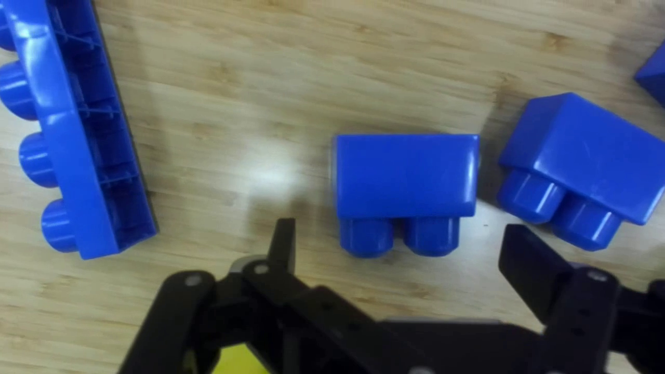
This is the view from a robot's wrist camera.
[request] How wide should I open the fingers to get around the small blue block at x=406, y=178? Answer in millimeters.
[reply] Around 60 mm.
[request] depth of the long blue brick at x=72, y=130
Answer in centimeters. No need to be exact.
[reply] Around 16 cm.
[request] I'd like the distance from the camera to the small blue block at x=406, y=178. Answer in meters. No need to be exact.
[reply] Around 0.16 m.
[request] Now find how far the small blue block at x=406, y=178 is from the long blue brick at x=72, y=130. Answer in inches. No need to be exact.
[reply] Around 6 in.
